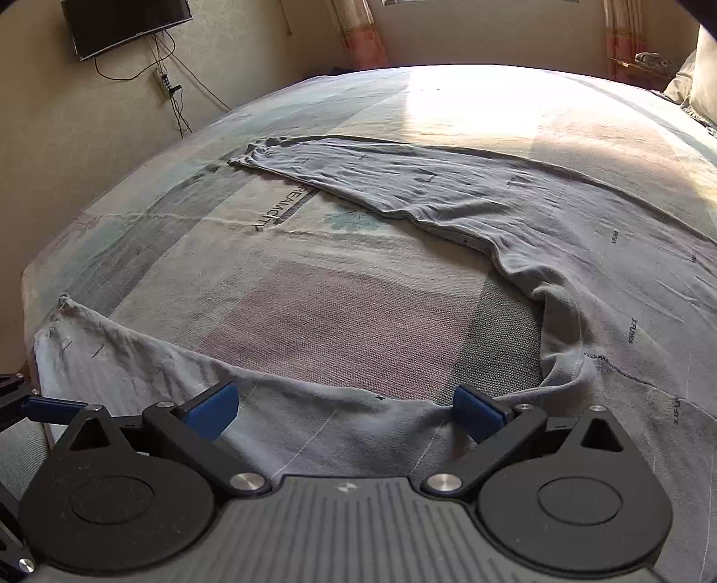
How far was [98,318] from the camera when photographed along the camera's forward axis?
297 millimetres

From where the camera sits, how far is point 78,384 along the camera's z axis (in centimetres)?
23.8

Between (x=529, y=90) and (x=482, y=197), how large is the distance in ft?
1.865

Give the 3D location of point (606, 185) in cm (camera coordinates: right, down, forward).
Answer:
(26.0, -12.3, 24.2)

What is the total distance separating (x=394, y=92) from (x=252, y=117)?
44.6cm

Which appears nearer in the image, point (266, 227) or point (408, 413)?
point (408, 413)

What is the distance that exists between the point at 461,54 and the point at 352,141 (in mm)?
2082

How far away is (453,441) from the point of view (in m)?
0.134

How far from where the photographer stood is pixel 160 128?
143.8 cm

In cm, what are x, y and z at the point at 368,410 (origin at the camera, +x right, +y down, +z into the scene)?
(1.0, 5.1, 16.3)

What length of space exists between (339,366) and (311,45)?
9.093 ft

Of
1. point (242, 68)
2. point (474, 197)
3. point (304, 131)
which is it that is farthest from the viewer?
point (242, 68)

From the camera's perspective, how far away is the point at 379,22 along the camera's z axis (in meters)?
1.769

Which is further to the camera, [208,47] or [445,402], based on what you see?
[208,47]

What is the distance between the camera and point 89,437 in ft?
0.212

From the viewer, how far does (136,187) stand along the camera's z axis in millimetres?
709

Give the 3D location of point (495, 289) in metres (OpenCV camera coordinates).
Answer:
(0.094, -0.012, 0.198)

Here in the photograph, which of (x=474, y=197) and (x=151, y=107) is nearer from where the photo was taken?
(x=474, y=197)

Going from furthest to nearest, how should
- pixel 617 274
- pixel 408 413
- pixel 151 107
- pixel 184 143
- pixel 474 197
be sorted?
pixel 151 107 → pixel 184 143 → pixel 474 197 → pixel 617 274 → pixel 408 413

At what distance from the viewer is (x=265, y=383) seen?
0.186 m

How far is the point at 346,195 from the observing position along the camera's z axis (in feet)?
1.087

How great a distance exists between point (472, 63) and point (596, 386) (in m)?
2.419

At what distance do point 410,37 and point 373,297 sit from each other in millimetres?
2501
